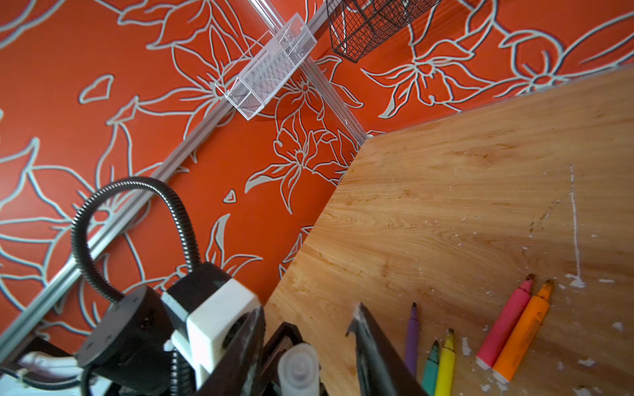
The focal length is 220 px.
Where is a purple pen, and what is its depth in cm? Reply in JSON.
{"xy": [412, 325], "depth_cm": 32.9}
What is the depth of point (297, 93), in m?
0.758
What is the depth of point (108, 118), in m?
0.508
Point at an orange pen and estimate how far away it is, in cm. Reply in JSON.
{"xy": [531, 318], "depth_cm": 24.9}
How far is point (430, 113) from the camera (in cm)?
65.1
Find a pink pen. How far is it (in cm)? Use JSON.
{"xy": [489, 351], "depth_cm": 25.6}
